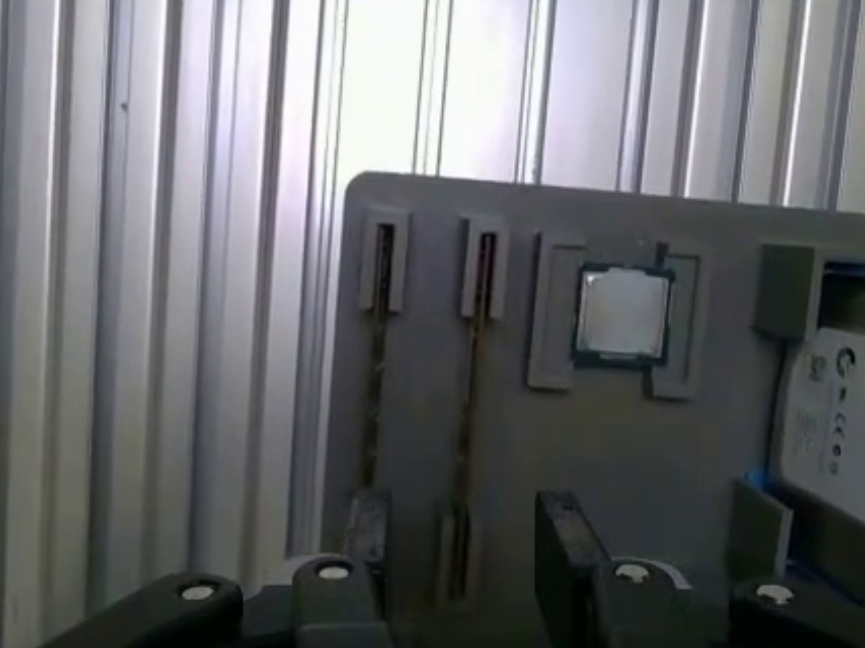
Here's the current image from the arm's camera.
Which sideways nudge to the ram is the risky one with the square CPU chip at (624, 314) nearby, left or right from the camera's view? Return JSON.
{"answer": "right"}

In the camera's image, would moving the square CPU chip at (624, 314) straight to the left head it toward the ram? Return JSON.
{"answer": "yes"}

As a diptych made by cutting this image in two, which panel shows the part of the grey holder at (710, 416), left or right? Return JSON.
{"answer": "right"}

